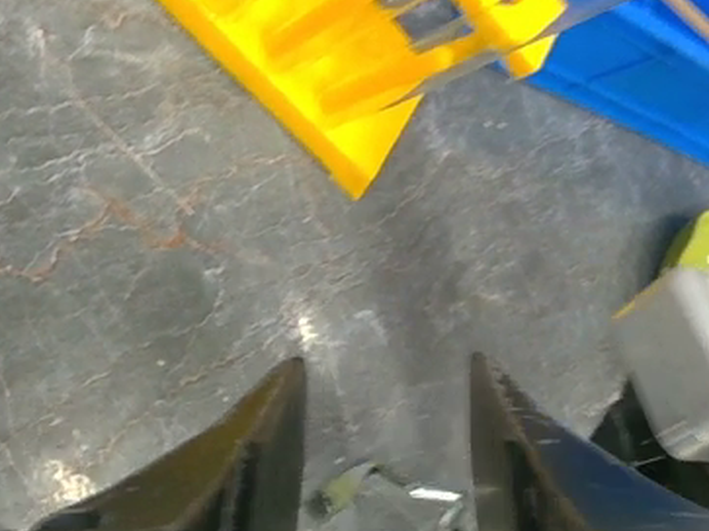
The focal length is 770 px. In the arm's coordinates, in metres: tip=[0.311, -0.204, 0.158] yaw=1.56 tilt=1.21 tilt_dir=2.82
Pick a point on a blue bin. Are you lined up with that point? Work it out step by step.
Blue bin: at (633, 65)
Spot straight below the gripper: (113, 410)
Offset right in the image ≈ 0.239 m
Offset up in the image ≈ 0.186 m
Image right, in the arm's axes = (cos(yaw), sin(yaw)) = (cos(1.56), sin(1.56)) = (0.011, 1.000)
Image up, in the arm's axes = (-sin(yaw), cos(yaw)) = (-1.000, 0.011)
Move = offset right · image right + offset up · image up = 0.239 · (0.011, 1.000) + 0.186 · (-1.000, 0.011) = (-0.183, 0.241) m
Goal = tip + move = (0.311, -0.204) + (-0.183, 0.241) = (0.128, 0.037) m
Distance to move = √((-0.183)² + 0.241²) = 0.303 m
Lined up (within 0.02 m)? 0.303 ≥ 0.02, so no
